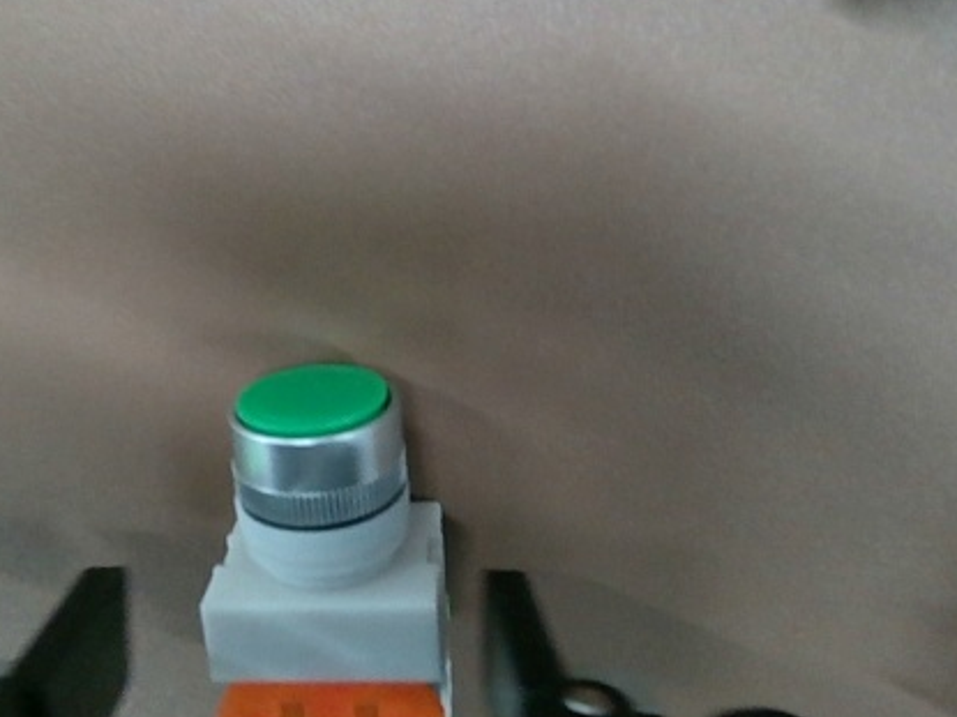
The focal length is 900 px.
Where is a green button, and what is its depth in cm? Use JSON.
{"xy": [319, 399], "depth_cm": 14.0}
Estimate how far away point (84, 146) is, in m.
0.145
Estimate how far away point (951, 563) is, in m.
0.153
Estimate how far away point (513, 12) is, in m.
0.134
